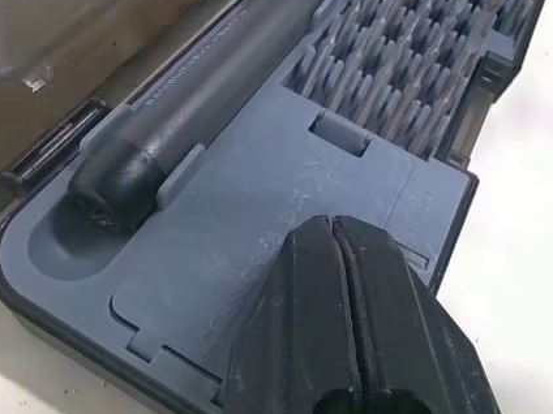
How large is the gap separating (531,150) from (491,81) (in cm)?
2.3

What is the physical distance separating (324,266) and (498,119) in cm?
10.3

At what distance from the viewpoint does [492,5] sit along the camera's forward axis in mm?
162

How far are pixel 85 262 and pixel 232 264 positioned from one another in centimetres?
2.7

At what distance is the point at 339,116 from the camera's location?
0.410 ft

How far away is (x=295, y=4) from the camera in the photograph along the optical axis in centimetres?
13.4

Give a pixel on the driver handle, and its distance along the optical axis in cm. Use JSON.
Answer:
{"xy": [232, 60], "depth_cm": 11.8}

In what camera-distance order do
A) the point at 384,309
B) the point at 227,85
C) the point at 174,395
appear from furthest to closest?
the point at 227,85 > the point at 174,395 > the point at 384,309

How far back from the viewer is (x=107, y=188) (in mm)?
94

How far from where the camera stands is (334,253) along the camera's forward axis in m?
0.081

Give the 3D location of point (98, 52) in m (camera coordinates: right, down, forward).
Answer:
(-0.045, -0.039, 0.130)

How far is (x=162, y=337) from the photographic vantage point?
0.090 meters

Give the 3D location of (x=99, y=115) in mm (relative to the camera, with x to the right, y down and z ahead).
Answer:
(-39, -21, 115)

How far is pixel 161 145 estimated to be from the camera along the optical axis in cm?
10.2

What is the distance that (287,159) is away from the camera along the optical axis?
0.115m

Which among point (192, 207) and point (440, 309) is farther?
point (192, 207)

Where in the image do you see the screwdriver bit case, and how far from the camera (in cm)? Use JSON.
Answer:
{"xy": [295, 203], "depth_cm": 10.9}

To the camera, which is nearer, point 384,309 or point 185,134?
point 384,309
